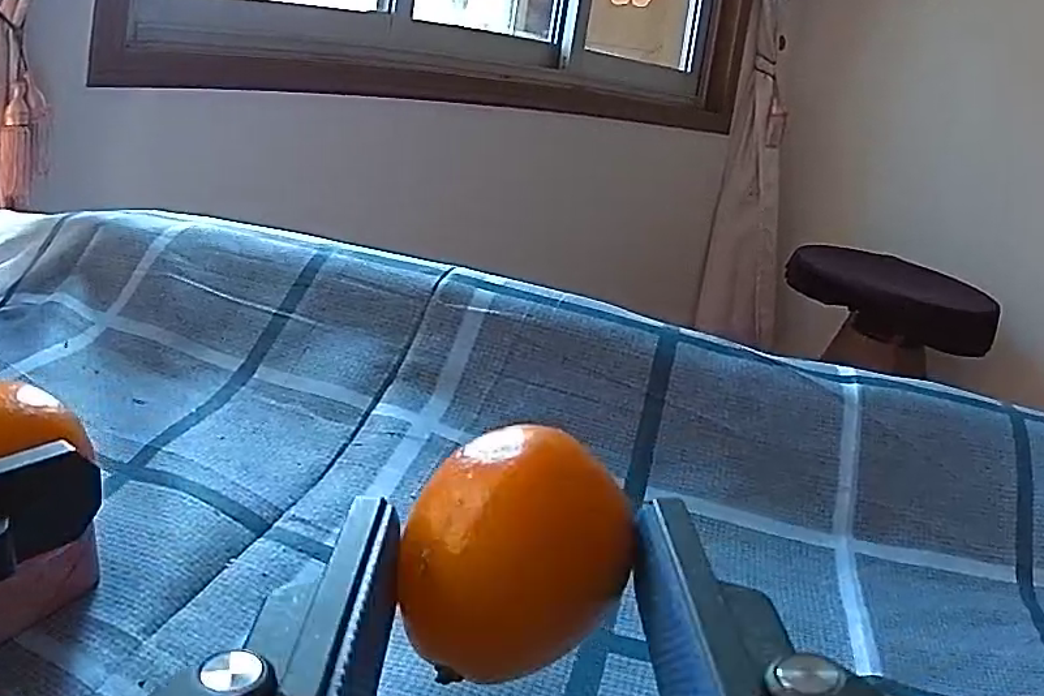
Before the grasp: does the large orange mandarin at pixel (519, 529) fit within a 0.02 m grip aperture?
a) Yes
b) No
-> b
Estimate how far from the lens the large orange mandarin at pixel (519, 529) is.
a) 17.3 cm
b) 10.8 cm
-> b
